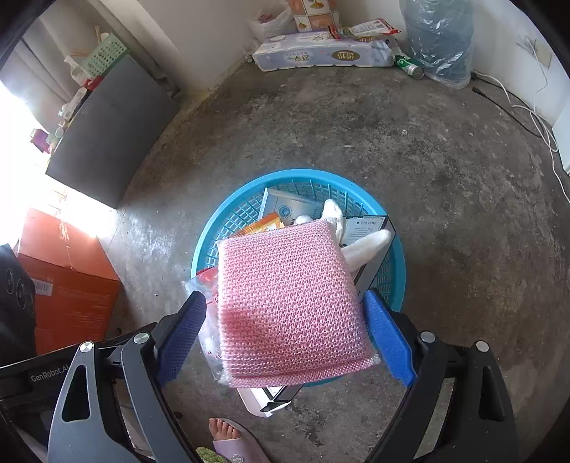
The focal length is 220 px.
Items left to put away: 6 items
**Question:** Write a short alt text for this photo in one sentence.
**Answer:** A gripper holds a pink, ribbed item above a round blue basket of assorted things on a grey floor.

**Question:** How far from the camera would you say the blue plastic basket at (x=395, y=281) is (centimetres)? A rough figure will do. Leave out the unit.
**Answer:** 19

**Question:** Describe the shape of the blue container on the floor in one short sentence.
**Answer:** The blue container is round.

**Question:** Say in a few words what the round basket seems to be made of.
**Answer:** Blue plastic

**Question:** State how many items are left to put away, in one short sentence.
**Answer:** There are 6 items left to put away.

